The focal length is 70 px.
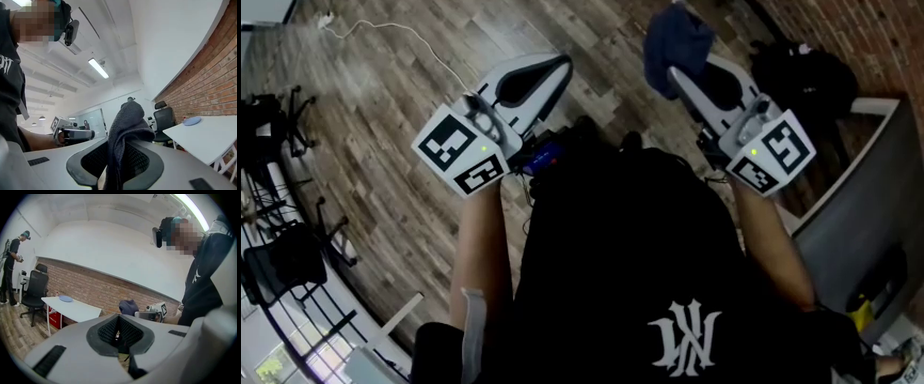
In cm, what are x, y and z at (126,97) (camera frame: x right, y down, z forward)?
(36.1, 13.3, 339.1)

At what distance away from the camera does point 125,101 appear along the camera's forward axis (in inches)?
132.39

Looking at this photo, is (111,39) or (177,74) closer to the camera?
(177,74)

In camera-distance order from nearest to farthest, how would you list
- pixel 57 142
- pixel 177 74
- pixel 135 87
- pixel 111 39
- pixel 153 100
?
pixel 57 142, pixel 177 74, pixel 111 39, pixel 153 100, pixel 135 87

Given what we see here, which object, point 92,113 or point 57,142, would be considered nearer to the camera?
point 57,142

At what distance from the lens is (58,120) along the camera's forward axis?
195 millimetres

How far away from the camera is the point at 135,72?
3589mm

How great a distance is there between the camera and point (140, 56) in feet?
7.593

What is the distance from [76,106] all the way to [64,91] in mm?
1143

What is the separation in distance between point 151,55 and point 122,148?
6.246 feet

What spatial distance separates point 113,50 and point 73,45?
125.3 centimetres

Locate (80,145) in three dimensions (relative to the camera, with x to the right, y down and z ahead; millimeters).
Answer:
(-44, 56, 63)

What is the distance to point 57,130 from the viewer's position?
0.566 ft

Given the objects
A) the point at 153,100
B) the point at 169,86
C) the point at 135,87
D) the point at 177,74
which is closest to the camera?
the point at 177,74

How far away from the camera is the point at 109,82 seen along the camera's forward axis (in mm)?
3785

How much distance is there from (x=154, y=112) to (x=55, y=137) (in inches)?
80.52

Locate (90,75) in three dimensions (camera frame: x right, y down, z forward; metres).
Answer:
(-1.282, -0.916, 3.151)

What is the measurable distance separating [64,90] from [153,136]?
433.3 centimetres

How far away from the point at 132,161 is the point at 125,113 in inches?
2.43

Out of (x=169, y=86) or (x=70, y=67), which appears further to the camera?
(x=70, y=67)

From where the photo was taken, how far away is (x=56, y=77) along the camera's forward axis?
2383 millimetres

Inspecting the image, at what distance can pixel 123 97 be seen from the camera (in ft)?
11.231

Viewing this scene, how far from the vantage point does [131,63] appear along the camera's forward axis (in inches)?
118.35
